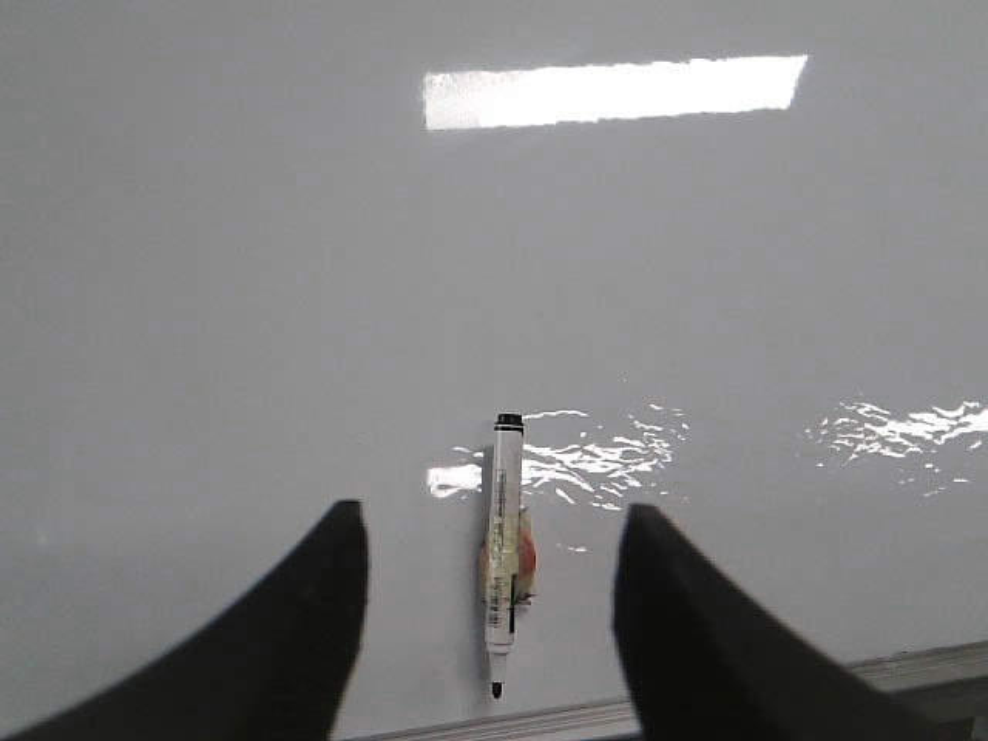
**If the gripper's fingertips can go 30 inches, is the large glossy white whiteboard at (463, 264) too far away to reach in a straight line? Return a boolean.**
False

**The black cap at (502, 554) needs to end up where the large glossy white whiteboard at (463, 264) is; how far left/right, up/down and forward/back should it go by the camera's axes? Measure in inches. Use signs: + is left and down and forward.**
[+0.8, -5.4, +3.6]

